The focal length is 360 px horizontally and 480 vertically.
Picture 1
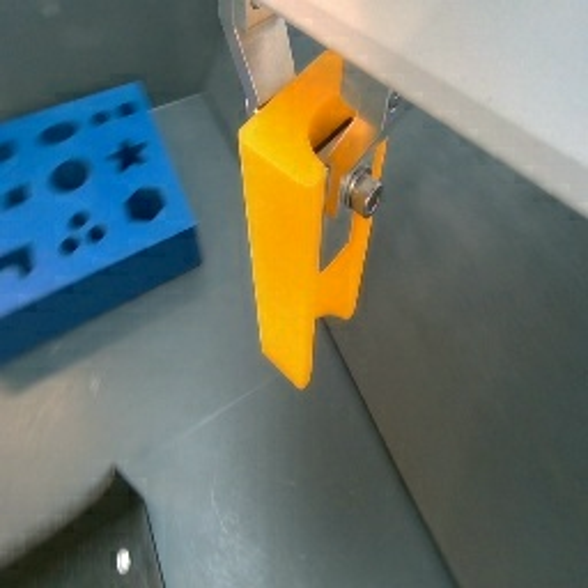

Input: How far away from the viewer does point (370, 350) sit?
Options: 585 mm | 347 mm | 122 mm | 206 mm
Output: 347 mm
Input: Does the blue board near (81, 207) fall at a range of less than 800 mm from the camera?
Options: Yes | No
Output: Yes
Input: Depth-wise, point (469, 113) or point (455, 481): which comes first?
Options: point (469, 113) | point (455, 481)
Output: point (469, 113)
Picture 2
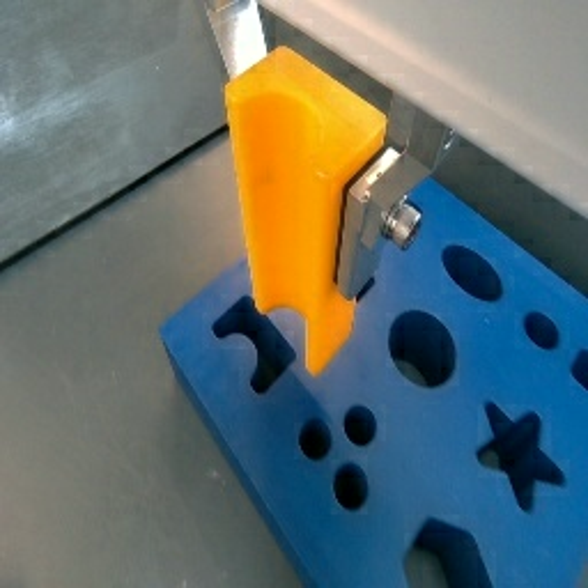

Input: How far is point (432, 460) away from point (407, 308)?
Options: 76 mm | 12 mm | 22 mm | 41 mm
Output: 76 mm
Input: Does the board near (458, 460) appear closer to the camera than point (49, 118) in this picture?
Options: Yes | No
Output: Yes
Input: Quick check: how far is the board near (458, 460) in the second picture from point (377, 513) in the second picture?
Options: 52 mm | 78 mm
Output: 52 mm
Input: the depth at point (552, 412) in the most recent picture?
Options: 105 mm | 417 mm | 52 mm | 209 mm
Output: 209 mm
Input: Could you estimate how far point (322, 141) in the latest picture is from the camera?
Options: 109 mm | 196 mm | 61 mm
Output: 109 mm
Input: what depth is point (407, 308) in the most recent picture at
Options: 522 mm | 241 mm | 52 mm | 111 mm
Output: 241 mm
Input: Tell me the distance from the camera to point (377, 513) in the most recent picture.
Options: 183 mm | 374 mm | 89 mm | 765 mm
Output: 183 mm
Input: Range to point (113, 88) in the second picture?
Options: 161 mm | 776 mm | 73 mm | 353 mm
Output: 353 mm
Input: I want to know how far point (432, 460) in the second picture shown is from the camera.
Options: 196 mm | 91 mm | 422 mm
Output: 196 mm
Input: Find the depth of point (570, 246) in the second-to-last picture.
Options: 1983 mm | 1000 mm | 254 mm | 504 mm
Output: 254 mm
